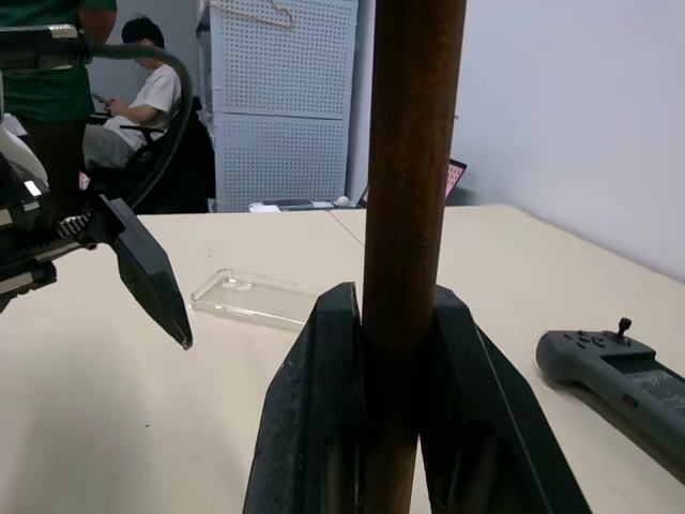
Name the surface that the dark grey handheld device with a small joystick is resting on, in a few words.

A pale cream tabletop

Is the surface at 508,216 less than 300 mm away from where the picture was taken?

no

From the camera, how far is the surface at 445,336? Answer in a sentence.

Its depth is about 70 mm.

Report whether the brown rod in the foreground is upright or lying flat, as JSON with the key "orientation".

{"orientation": "upright"}

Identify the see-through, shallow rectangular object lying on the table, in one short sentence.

It is a clear phone case.

